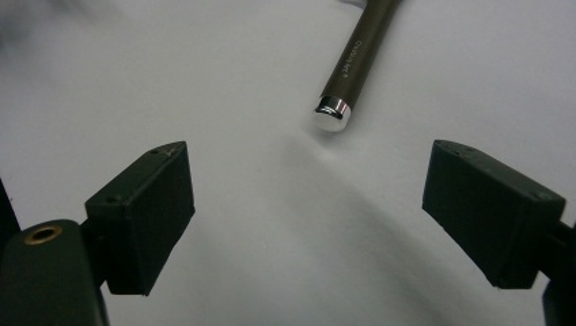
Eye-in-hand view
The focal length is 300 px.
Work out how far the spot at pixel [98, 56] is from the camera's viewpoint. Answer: 24.5 centimeters.
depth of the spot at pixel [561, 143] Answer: 13.3 centimeters.
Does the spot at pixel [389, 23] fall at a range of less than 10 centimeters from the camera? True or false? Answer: False.
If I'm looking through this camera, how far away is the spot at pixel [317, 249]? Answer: 13.3 centimeters.
